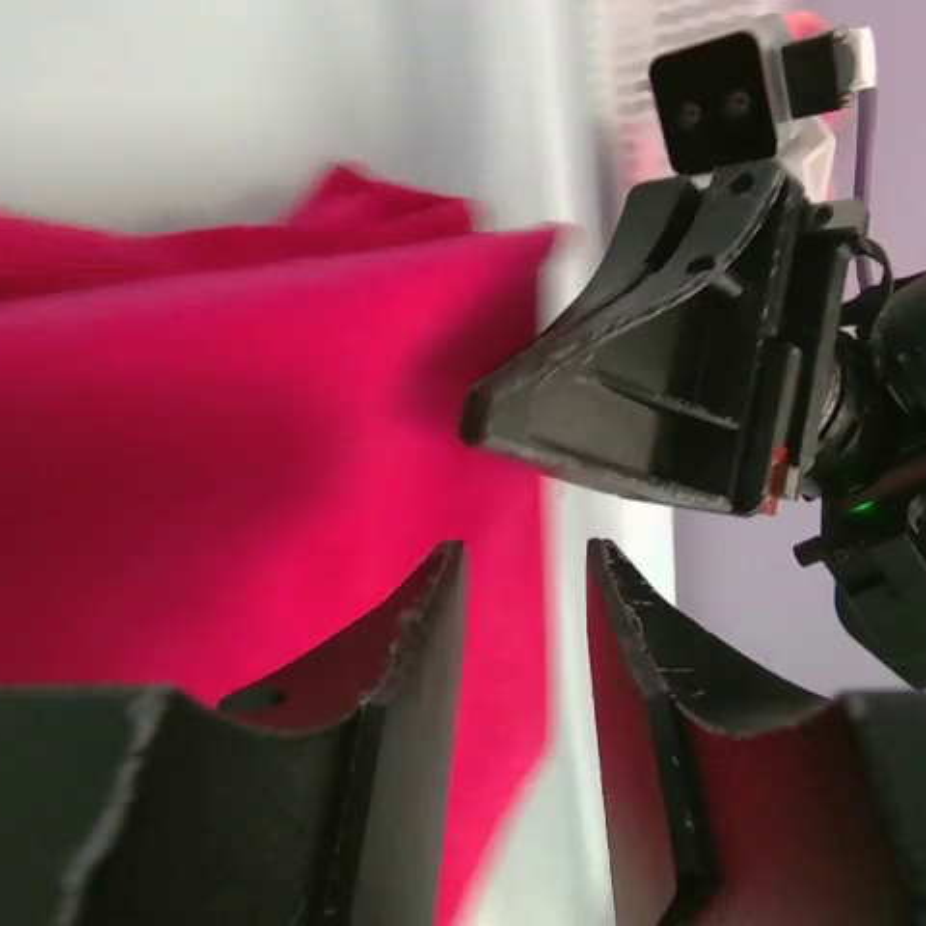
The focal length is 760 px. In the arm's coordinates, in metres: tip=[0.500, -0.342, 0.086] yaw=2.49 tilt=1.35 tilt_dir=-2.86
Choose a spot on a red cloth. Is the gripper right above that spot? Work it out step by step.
Red cloth: pixel (184, 458)
Going straight down, the gripper lands at: (235, 539)
Offset right in the picture ~ -0.027 m
Offset up in the picture ~ 0.017 m
Picture right, in the arm's axes = (cos(yaw), sin(yaw)) = (cos(2.49), sin(2.49)) = (-0.795, 0.606)
Picture up, in the arm's axes = (-sin(yaw), cos(yaw)) = (-0.606, -0.795)
Move = offset right * picture right + offset up * picture up = -0.027 * (-0.795, 0.606) + 0.017 * (-0.606, -0.795) = (0.011, -0.030) m
Goal = tip + move = (0.500, -0.342) + (0.011, -0.030) = (0.511, -0.372) m
Length of the move = sqrt(0.011**2 + (-0.030)**2) = 0.032 m
Lined up (within 0.02 m)? 0.032 >= 0.02, so no
